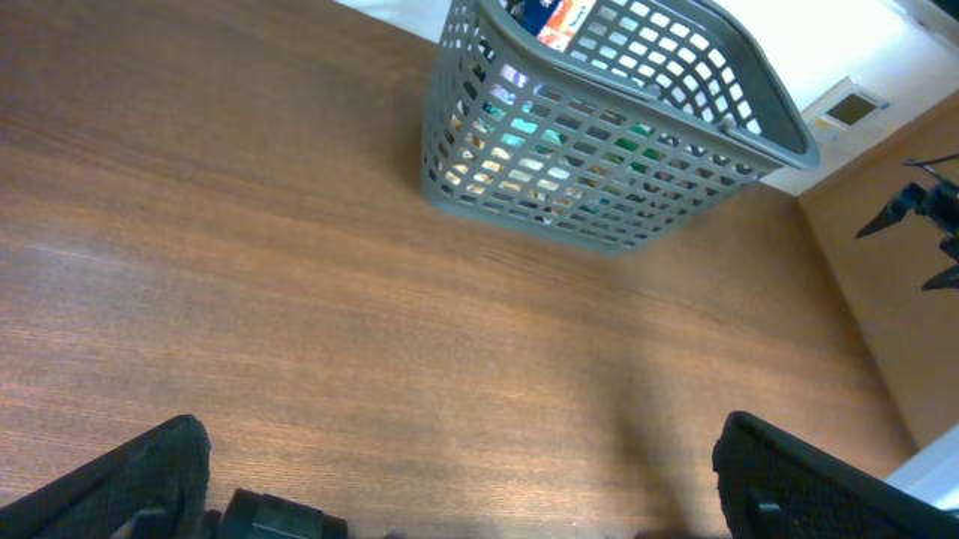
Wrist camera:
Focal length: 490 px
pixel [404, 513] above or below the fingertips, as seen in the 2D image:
Below.
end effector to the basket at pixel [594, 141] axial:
428 mm.
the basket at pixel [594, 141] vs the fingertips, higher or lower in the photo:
Higher.
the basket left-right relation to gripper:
Right.
